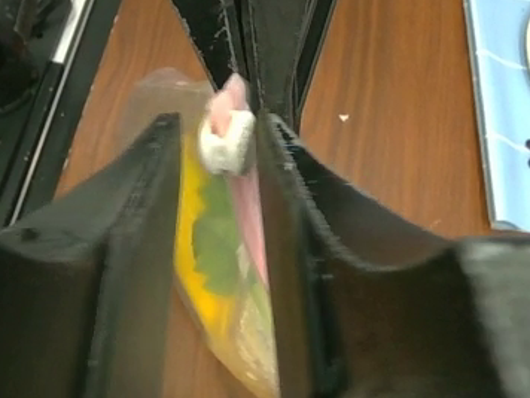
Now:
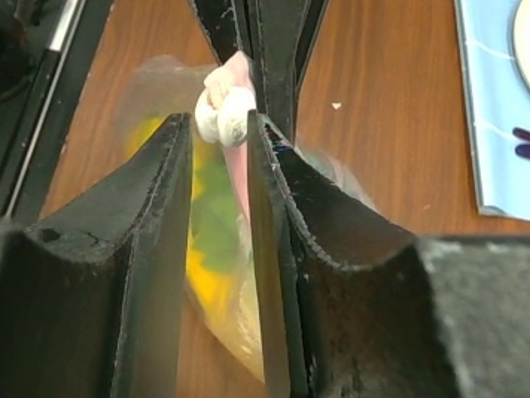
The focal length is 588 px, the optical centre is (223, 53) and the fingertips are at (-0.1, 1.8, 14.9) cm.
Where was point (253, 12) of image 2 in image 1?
[248, 32]
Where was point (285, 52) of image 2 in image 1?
[282, 74]
